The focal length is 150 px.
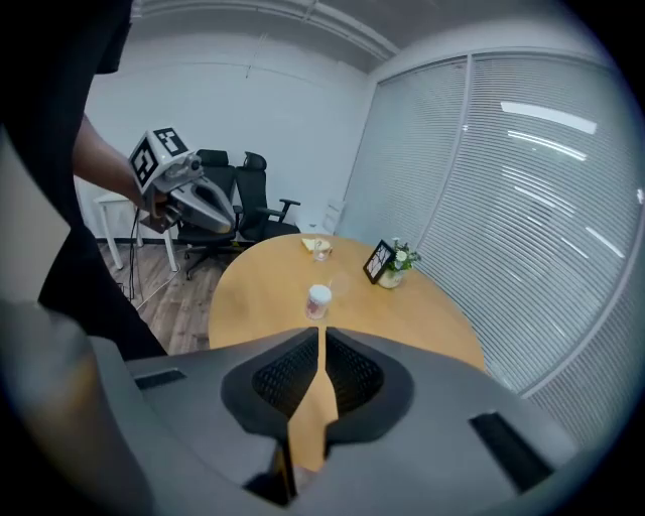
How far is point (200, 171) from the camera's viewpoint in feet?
0.65

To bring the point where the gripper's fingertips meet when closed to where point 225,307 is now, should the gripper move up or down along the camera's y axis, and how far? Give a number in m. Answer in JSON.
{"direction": "down", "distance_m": 0.075}

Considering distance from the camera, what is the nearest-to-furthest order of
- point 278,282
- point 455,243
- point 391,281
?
point 278,282
point 391,281
point 455,243

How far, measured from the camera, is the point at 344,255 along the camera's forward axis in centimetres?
75.5

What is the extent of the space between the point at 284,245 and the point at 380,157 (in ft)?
4.44

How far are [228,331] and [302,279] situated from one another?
10.93 inches

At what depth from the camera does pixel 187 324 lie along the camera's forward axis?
859mm

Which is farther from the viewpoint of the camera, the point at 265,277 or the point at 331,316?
the point at 265,277

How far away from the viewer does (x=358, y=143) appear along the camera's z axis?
165.6cm

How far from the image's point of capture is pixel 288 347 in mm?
75

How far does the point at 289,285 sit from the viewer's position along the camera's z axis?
1.510 feet

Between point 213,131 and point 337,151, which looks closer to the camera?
point 213,131

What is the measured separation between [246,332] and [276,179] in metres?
1.83

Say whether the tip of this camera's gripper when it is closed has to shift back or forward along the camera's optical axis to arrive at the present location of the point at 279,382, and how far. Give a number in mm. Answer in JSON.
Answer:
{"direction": "back", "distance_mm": 44}

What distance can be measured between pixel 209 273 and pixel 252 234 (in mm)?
638

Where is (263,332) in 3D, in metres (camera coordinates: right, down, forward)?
(-0.133, 0.171, 0.305)

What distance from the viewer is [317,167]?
178.2 centimetres

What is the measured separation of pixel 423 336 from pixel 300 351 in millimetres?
517

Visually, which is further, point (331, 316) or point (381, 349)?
point (331, 316)

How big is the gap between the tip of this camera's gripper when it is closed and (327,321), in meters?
0.30

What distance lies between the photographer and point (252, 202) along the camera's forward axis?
1.39 metres

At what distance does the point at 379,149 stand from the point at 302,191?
3.441 feet

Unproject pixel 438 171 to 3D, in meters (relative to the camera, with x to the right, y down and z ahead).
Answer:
(0.789, -0.572, 0.811)

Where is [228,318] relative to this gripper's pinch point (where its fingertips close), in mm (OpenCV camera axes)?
(-210, 93, 193)

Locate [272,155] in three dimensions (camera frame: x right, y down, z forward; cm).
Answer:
(-59.2, -116.5, 153.8)

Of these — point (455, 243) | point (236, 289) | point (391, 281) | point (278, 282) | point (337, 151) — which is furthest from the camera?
point (337, 151)

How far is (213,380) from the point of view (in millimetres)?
41
